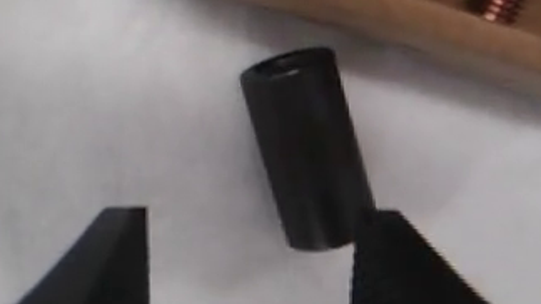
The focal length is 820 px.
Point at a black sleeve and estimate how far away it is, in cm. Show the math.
Position in the image: (309, 149)
Opposite edges: (284, 55), (335, 248)
Size in the image = sqrt((335 - 284)**2 + (248 - 55)**2) = 200 px
True size ~ 3.6 cm
Depth = focal length * true size / size in the image = 820 * 3.6 / 200 = 14.8 cm
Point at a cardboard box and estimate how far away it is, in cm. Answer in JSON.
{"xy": [413, 17], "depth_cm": 11.0}
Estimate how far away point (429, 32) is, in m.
0.11
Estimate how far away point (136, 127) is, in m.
0.15
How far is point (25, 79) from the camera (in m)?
0.14
